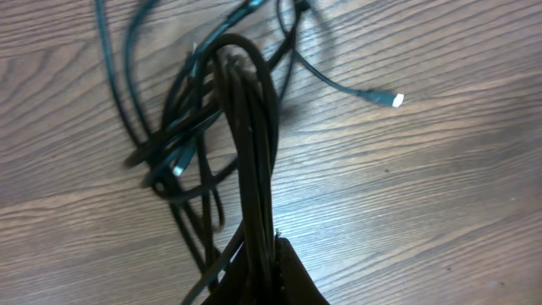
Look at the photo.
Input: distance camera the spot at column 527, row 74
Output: It's 0.271 metres away.
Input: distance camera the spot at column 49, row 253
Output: It's 0.277 metres away.
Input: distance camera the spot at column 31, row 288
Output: It's 0.286 metres away.
